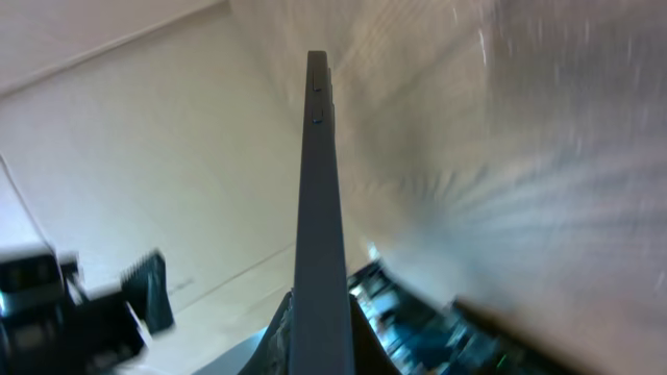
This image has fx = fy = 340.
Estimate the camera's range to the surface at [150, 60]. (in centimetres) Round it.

approximately 80 cm

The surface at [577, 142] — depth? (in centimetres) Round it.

approximately 18 cm

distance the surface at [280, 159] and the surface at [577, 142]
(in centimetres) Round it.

approximately 74 cm

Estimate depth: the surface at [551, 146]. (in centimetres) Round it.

approximately 19 cm

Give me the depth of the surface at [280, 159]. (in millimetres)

approximately 865 mm

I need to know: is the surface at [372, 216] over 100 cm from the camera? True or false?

false

